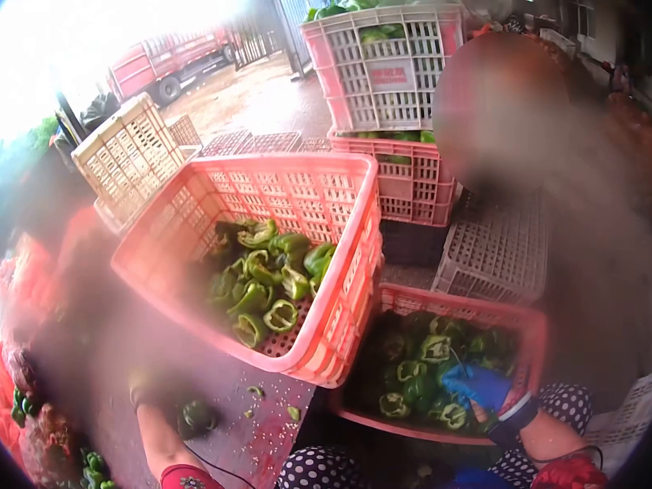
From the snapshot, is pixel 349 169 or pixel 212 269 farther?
pixel 212 269

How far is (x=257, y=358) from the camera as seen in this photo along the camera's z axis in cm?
23.2

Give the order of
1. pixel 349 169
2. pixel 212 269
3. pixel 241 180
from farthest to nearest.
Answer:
pixel 212 269
pixel 241 180
pixel 349 169

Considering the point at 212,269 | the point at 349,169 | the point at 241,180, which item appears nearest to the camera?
the point at 349,169

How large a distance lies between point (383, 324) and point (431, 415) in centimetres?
30.5

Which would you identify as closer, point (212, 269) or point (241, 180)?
point (241, 180)

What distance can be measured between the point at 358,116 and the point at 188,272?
0.595m

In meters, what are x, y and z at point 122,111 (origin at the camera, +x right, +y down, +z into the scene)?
(-0.556, -0.351, 0.438)

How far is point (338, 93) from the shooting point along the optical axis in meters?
0.483

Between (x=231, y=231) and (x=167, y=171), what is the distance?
0.984 ft

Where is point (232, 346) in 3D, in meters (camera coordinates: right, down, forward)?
(-0.101, 0.113, 0.245)

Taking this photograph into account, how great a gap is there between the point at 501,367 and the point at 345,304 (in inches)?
22.03

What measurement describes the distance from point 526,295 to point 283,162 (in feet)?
2.347

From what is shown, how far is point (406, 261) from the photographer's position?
998 millimetres

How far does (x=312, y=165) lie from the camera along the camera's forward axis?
17.51 inches

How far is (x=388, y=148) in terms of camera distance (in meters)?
0.555

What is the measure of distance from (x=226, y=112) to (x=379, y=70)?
2.830m

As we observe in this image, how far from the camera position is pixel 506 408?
257 millimetres

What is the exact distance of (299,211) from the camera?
0.574m

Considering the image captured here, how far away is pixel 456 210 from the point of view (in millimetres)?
741

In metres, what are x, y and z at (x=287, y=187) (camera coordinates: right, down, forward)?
(-0.081, -0.121, 0.519)

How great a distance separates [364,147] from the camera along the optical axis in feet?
1.899
